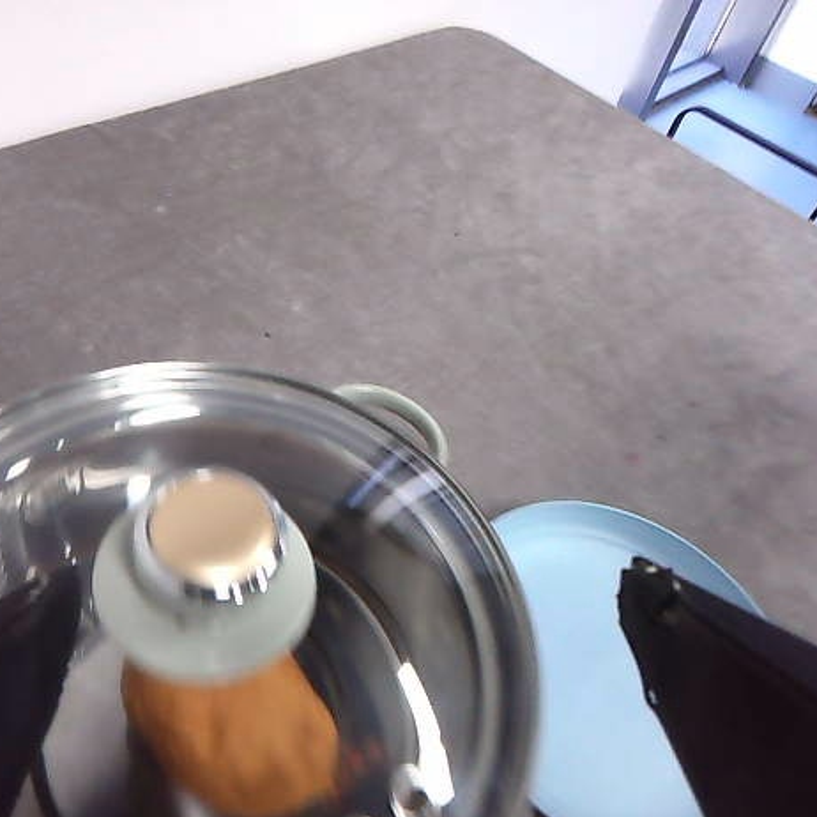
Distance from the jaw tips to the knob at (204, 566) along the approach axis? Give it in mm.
Around 94 millimeters

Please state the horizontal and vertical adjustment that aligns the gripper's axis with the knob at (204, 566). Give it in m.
0.045 meters left; 0.052 meters down

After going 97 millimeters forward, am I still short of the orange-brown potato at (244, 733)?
Yes

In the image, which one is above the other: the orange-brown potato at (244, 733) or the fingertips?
The fingertips

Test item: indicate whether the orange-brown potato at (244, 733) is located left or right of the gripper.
Left

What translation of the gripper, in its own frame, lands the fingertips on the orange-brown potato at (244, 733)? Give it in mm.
40 millimeters left; 137 millimeters down; 122 millimeters forward

